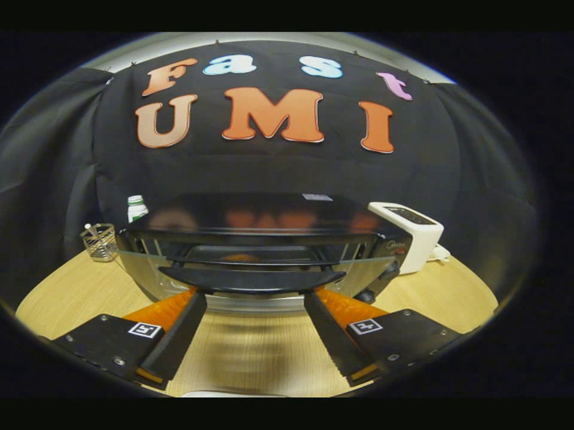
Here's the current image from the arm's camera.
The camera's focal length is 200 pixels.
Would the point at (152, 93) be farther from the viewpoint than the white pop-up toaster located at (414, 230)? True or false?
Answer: true
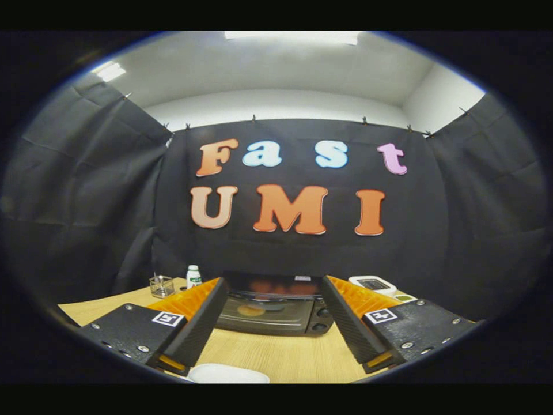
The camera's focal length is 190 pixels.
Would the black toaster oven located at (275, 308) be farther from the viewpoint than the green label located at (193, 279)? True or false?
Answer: false
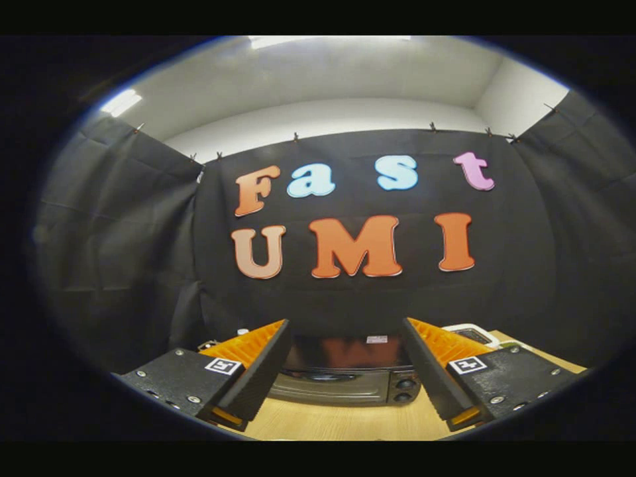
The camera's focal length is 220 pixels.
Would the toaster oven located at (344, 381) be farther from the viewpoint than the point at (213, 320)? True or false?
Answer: false
